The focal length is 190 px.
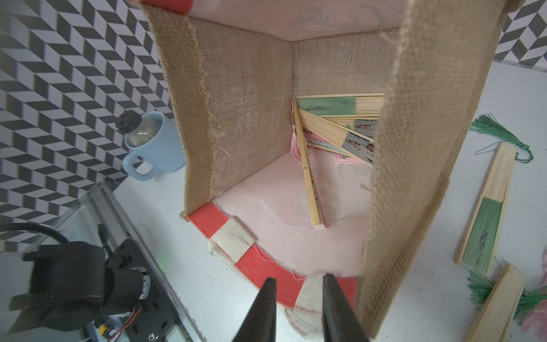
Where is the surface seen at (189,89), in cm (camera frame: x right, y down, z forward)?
(-7.0, -6.3, 15.3)

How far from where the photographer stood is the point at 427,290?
25.2cm

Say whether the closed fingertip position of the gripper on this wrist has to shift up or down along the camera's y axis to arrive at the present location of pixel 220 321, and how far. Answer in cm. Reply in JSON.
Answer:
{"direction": "down", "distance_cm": 15.5}

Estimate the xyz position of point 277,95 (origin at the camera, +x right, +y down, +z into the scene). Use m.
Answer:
(0.000, -0.103, 0.267)

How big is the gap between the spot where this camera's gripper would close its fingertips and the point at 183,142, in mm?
134

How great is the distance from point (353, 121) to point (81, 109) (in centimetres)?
55.8

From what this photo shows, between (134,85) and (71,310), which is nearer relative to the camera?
(71,310)

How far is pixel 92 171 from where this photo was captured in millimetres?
483

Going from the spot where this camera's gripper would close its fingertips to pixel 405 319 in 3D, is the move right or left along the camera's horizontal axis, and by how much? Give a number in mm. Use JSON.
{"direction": "right", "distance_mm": 162}

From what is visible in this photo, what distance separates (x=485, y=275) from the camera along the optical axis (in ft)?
0.80

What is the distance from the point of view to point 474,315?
234 mm

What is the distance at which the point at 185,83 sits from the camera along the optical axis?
0.15 m

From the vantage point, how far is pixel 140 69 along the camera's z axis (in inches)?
18.36

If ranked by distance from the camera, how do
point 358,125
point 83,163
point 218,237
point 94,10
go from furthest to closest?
point 83,163, point 94,10, point 358,125, point 218,237

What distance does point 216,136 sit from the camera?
19.1 cm

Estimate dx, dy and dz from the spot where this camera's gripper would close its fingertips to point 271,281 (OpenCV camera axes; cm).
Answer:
(-0.4, -0.6, -1.0)

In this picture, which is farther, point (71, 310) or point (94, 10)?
point (94, 10)

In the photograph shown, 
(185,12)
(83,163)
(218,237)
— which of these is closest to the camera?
(185,12)

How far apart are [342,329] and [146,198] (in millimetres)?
492

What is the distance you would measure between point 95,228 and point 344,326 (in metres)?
0.58

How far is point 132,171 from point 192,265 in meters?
0.24

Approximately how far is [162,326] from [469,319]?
1.387 ft

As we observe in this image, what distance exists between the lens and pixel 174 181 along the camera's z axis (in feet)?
1.44

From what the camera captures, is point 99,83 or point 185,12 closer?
point 185,12

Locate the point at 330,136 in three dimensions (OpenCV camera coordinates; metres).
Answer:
(0.085, -0.055, 0.307)

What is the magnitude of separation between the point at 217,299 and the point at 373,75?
0.38 meters

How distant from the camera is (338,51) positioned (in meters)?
0.25
